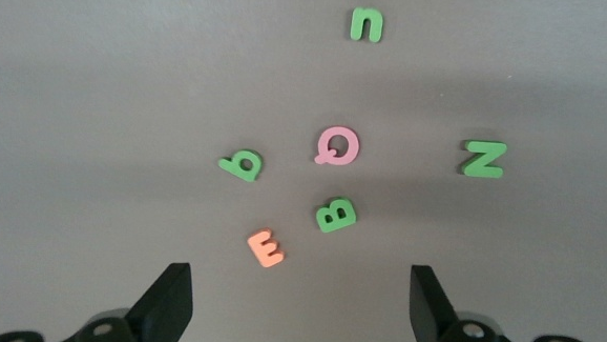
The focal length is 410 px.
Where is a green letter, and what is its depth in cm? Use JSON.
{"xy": [360, 14], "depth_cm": 30.9}
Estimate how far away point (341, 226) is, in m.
0.348
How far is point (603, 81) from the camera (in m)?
0.323
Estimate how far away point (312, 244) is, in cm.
35.9
